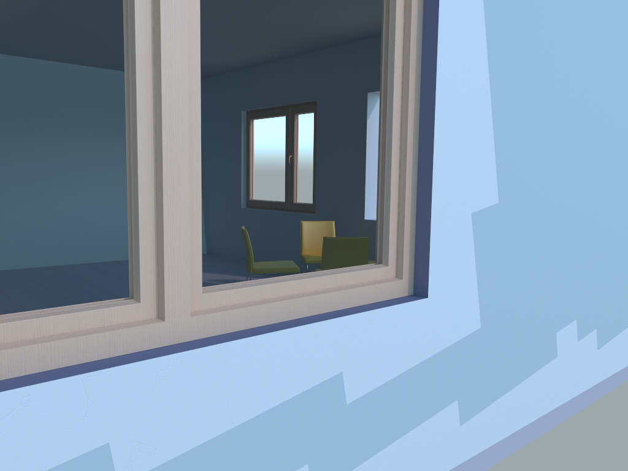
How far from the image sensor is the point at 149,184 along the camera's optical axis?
1306 mm

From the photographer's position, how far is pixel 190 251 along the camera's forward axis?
4.58 feet

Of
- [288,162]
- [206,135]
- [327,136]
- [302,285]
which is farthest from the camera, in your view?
[206,135]

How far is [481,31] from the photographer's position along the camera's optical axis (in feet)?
6.57

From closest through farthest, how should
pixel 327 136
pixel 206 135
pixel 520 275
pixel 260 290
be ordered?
pixel 260 290, pixel 520 275, pixel 327 136, pixel 206 135

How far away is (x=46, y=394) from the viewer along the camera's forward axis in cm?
110

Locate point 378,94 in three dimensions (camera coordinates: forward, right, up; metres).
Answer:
(5.49, 0.65, 1.43)

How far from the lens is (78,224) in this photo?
6822 millimetres

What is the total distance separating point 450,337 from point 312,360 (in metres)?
0.70

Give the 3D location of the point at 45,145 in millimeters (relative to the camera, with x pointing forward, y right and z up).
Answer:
(6577, -3252, 1094)

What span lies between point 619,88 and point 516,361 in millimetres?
1603

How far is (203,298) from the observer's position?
143cm

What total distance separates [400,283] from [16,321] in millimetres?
1222

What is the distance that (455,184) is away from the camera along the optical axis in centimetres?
198

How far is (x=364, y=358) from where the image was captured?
1740mm

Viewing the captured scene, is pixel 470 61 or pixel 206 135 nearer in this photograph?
pixel 470 61

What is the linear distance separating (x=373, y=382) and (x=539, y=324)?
1.14m

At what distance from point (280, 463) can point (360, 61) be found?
462cm

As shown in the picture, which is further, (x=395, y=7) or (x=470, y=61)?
(x=470, y=61)

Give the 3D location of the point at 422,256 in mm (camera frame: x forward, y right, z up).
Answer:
(1944, 387, -73)

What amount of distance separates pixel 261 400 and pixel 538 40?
186 cm

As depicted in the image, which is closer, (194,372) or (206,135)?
(194,372)

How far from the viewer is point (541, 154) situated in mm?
2392
